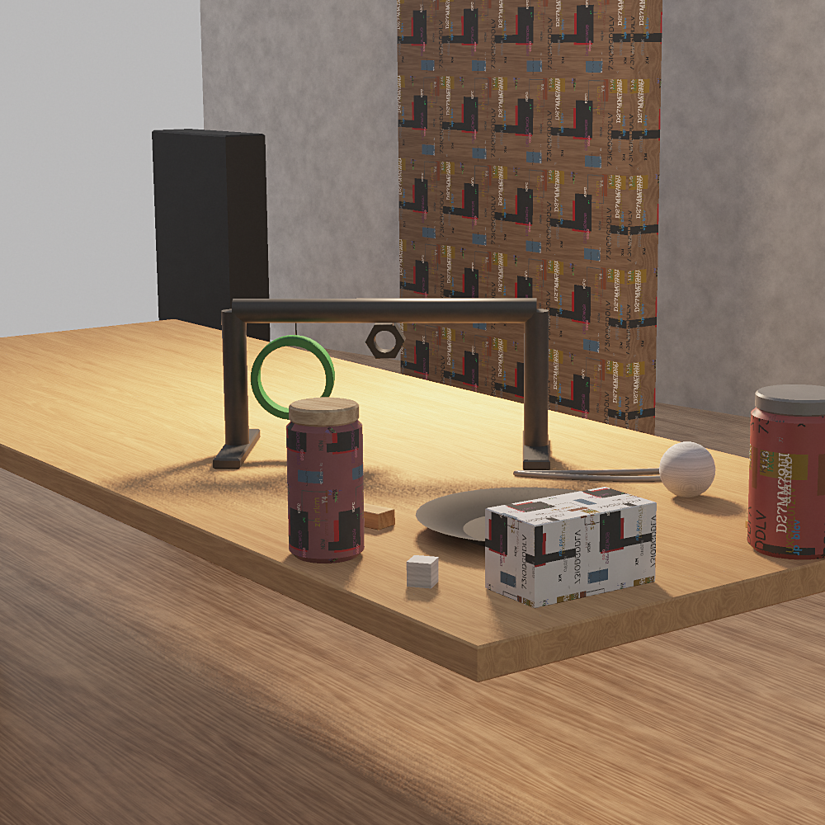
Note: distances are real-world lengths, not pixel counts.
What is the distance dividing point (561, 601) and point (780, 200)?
3.94 metres

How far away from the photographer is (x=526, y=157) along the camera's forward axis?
4.02m

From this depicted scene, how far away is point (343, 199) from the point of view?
655.5 cm

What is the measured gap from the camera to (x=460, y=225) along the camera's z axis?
13.944 ft

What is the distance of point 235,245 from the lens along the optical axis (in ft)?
13.57

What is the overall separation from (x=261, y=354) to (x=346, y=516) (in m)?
0.44

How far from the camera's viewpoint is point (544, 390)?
6.665ft

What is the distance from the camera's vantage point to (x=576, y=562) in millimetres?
1517

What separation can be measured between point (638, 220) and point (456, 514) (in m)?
2.14

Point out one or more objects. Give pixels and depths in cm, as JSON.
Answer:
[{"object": "ball", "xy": [687, 469], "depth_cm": 182.8}, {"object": "box", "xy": [570, 546], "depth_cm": 151.0}]

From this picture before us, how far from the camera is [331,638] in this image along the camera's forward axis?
346.9 cm

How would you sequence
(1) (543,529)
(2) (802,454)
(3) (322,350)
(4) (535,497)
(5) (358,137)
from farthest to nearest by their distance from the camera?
(5) (358,137) → (3) (322,350) → (4) (535,497) → (2) (802,454) → (1) (543,529)

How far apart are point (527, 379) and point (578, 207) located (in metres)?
1.93

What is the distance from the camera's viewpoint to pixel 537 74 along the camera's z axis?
3.96 m

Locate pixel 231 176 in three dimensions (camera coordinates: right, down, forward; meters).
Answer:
(-0.407, -0.529, 4.102)

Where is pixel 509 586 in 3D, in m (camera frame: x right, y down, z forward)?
(0.081, 0.145, 1.525)

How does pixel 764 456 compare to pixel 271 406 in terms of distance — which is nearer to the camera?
pixel 764 456

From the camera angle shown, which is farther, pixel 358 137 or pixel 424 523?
pixel 358 137
